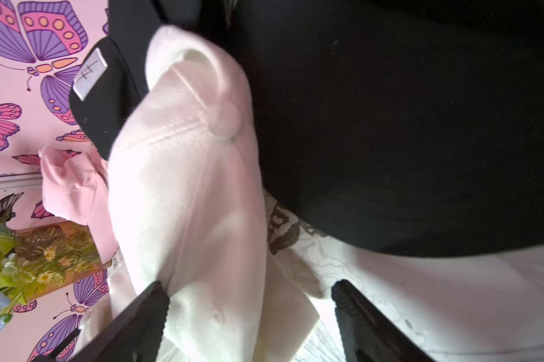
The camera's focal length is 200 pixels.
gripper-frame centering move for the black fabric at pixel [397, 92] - 0.052 m right, then 0.081 m up
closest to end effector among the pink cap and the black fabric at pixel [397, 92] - The black fabric
